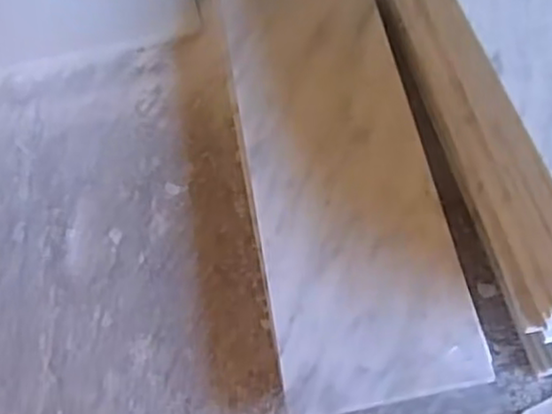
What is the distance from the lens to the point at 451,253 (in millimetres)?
554

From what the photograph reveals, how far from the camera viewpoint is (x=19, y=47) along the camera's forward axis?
0.878 metres

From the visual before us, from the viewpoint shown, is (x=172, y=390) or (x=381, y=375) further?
(x=172, y=390)

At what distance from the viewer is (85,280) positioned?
0.633m

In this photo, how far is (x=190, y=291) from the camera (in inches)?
24.32

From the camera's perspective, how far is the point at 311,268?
1.840 ft

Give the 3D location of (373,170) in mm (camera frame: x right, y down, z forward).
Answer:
(85, -32, 601)

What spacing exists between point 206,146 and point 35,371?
0.816 ft

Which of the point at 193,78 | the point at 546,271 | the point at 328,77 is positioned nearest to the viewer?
the point at 546,271

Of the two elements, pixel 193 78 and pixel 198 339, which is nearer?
pixel 198 339

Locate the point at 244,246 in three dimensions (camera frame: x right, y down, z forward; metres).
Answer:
(-0.027, 0.035, 0.635)

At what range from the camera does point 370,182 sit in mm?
595

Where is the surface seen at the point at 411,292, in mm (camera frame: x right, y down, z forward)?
(107, 67, 543)

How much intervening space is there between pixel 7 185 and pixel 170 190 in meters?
0.157

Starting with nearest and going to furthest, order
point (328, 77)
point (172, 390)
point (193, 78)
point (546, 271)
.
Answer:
point (546, 271) → point (172, 390) → point (328, 77) → point (193, 78)

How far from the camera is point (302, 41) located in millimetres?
690

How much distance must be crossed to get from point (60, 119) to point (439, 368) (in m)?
0.450

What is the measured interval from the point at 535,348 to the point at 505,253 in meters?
0.083

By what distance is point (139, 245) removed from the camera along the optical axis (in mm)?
646

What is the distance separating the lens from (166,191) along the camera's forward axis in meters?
0.670

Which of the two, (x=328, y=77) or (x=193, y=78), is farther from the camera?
(x=193, y=78)

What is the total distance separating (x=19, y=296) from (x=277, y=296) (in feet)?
0.768

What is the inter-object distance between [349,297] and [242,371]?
10.8cm
